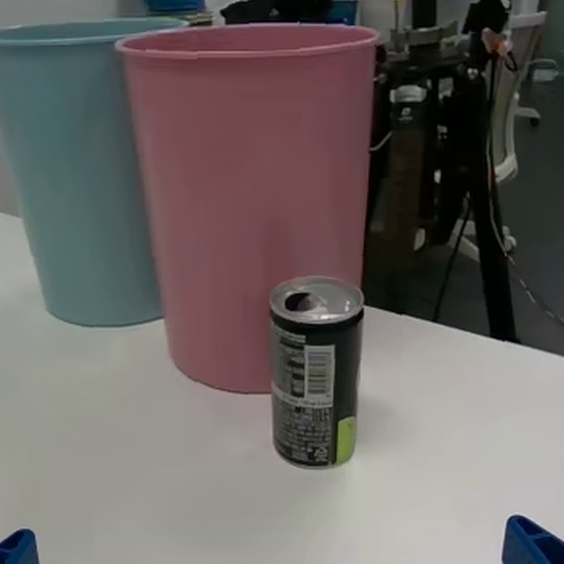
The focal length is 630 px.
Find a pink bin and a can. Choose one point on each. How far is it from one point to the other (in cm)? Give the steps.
Pink bin: pixel (245, 161), depth ≈ 35.4 cm
Can: pixel (314, 335), depth ≈ 32.8 cm
Gap across the image ≈ 10.6 cm
Depth gap = 35.4 − 32.8 = 2.6 cm
Total distance = √(gap across the image² + depth gap²) = √(10.6² + 2.6²) = 10.9 cm
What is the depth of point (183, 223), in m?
0.39
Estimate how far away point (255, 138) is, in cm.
34.7
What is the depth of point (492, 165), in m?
0.88
